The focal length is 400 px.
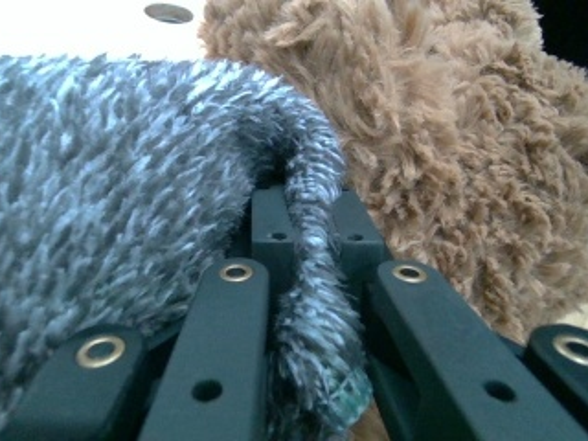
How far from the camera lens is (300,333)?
3.04 inches

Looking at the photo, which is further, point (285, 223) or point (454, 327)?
point (285, 223)

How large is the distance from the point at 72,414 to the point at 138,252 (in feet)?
0.11

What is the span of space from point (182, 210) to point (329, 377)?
0.145 ft

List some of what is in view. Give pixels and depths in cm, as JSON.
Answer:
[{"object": "grey plush fabric", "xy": [50, 201], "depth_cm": 7.0}]

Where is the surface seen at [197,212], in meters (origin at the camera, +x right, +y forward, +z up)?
(-0.021, 0.086, 0.002)

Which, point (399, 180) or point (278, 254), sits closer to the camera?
point (278, 254)

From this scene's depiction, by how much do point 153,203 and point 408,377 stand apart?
0.06 metres

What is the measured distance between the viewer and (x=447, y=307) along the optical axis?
67mm

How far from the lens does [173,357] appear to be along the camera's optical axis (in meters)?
0.06

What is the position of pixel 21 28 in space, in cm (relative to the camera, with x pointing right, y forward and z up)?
(-22.4, 31.4, 15.8)

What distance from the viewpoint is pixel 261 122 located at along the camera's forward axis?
0.10 metres

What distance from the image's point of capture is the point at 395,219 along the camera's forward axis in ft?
0.44

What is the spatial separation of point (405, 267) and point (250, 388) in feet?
0.13

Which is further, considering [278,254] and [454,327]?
[278,254]

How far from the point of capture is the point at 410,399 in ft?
0.23

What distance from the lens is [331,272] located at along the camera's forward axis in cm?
8.6

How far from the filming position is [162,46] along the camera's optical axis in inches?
13.64
